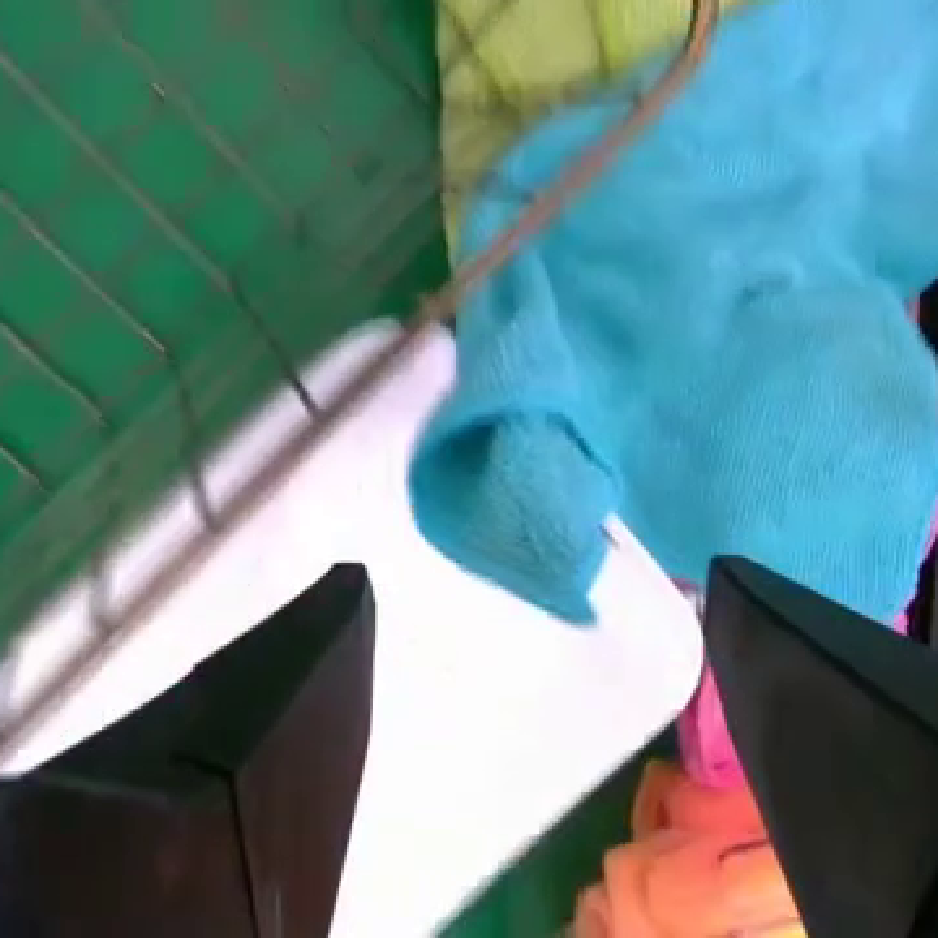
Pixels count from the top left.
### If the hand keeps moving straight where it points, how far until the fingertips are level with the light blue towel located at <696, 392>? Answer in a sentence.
The remaining forward travel before the fingers are even with the light blue towel located at <696, 392> is 16.0 centimetres.

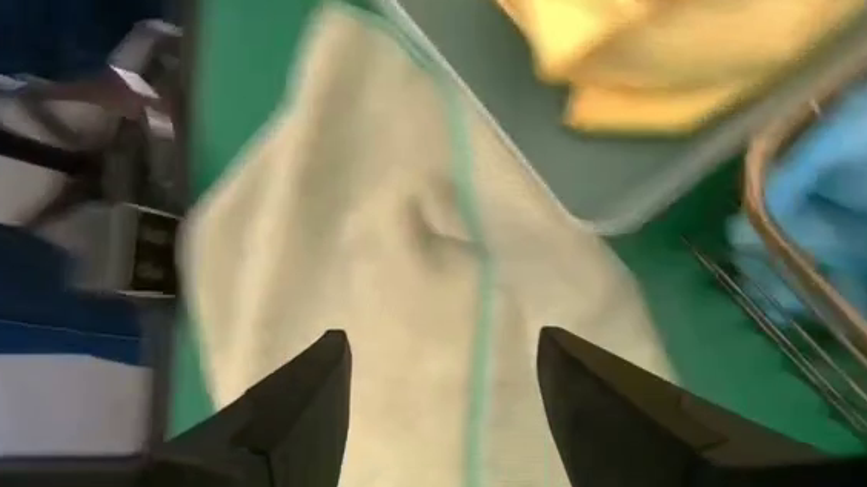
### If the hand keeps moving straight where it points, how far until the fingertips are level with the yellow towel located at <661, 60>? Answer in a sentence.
The remaining forward travel before the fingers are even with the yellow towel located at <661, 60> is 11.6 centimetres.

